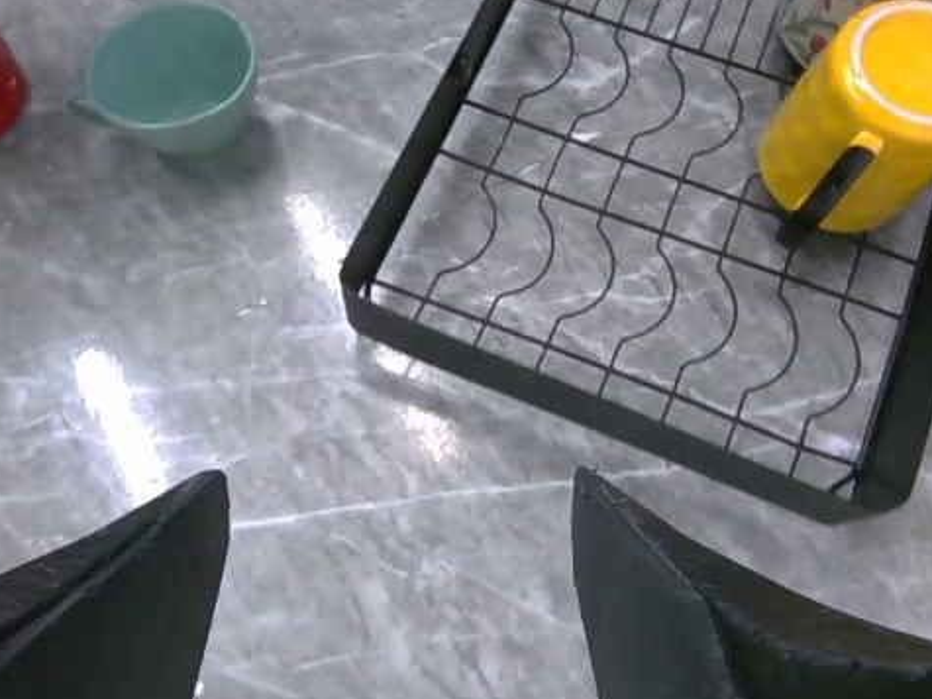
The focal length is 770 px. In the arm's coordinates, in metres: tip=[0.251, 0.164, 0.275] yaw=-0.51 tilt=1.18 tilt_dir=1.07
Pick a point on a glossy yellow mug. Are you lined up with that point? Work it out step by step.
Glossy yellow mug: pixel (907, 83)
Where the gripper would land if it went straight down: (421, 582)
Offset right in the image ≈ 0.228 m
Offset up in the image ≈ 0.221 m
Image right, in the arm's axes = (cos(yaw), sin(yaw)) = (cos(-0.51), sin(-0.51)) = (0.873, -0.488)
Image up, in the arm's axes = (-sin(yaw), cos(yaw)) = (0.488, 0.873)
Move = offset right × image right + offset up × image up = 0.228 × (0.873, -0.488) + 0.221 × (0.488, 0.873) = (0.307, 0.082) m
Target = tip + move = (0.251, 0.164) + (0.307, 0.082) = (0.558, 0.246) m
Distance to move = √(0.307² + 0.082²) = 0.318 m
Lined up (within 0.02 m)? 0.318 ≥ 0.02, so no
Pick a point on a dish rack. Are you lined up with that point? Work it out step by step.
Dish rack: pixel (568, 246)
Where the gripper would land if it went straight down: (421, 582)
Offset right in the image ≈ 0.085 m
Offset up in the image ≈ 0.193 m
Image right, in the arm's axes = (cos(yaw), sin(yaw)) = (cos(-0.51), sin(-0.51)) = (0.873, -0.488)
Image up, in the arm's axes = (-sin(yaw), cos(yaw)) = (0.488, 0.873)
Move = offset right × image right + offset up × image up = 0.085 × (0.873, -0.488) + 0.193 × (0.488, 0.873) = (0.168, 0.127) m
Target = tip + move = (0.251, 0.164) + (0.168, 0.127) = (0.419, 0.291) m
Distance to move = √(0.168² + 0.127²) = 0.211 m
Lined up (within 0.02 m)? 0.211 ≥ 0.02, so no
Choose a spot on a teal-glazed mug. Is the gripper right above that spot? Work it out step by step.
Teal-glazed mug: pixel (169, 75)
Where the gripper would land if it went straight down: (421, 582)
Offset right in the image ≈ -0.155 m
Offset up in the image ≈ 0.297 m
Image right, in the arm's axes = (cos(yaw), sin(yaw)) = (cos(-0.51), sin(-0.51)) = (0.873, -0.488)
Image up, in the arm's axes = (-sin(yaw), cos(yaw)) = (0.488, 0.873)
Move = offset right × image right + offset up × image up = -0.155 × (0.873, -0.488) + 0.297 × (0.488, 0.873) = (0.010, 0.335) m
Target = tip + move = (0.251, 0.164) + (0.010, 0.335) = (0.261, 0.499) m
Distance to move = √(0.010² + 0.335²) = 0.335 m
Lined up (within 0.02 m)? 0.335 ≥ 0.02, so no
